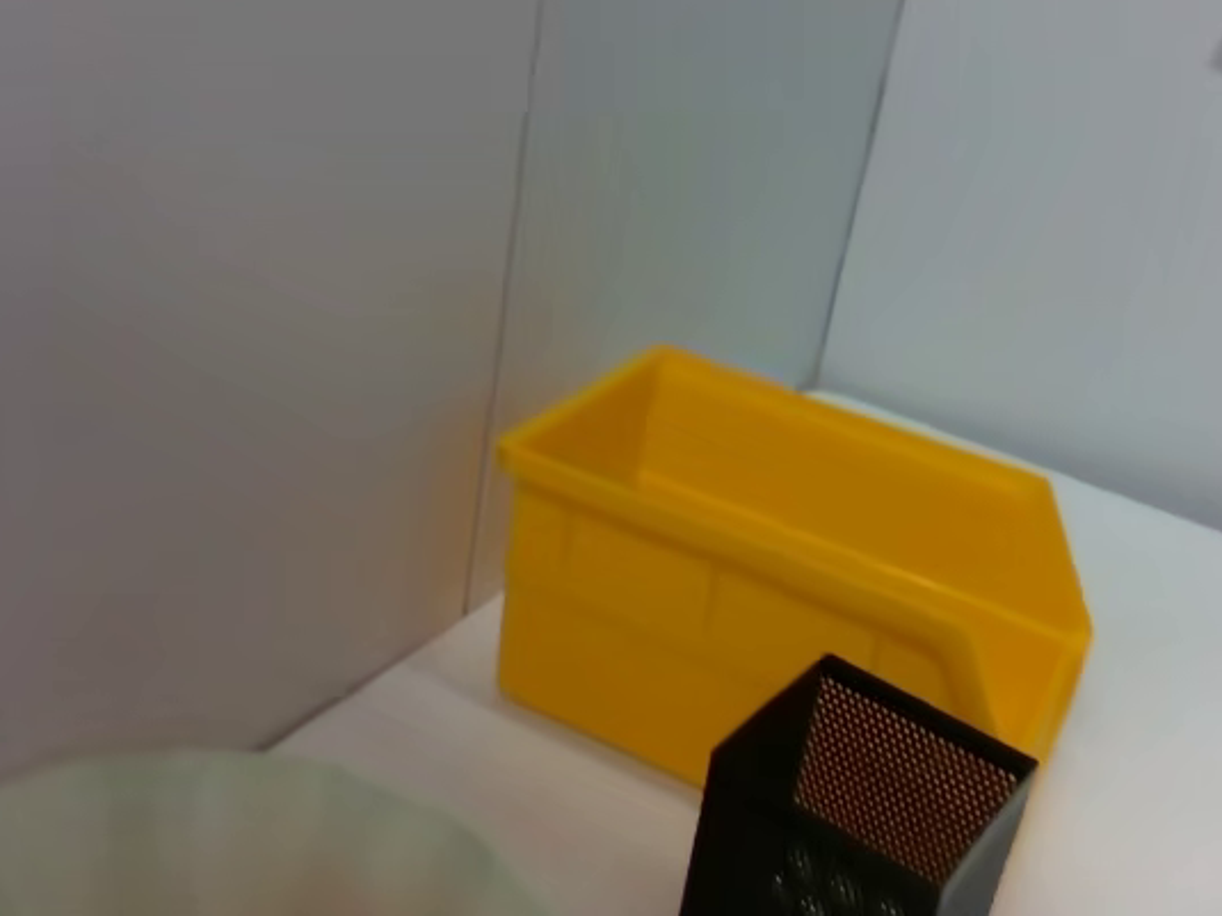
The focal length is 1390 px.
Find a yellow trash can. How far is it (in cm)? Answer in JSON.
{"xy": [720, 528], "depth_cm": 49.0}
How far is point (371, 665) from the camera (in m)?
0.574
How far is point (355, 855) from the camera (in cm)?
43.0
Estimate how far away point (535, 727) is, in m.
0.566
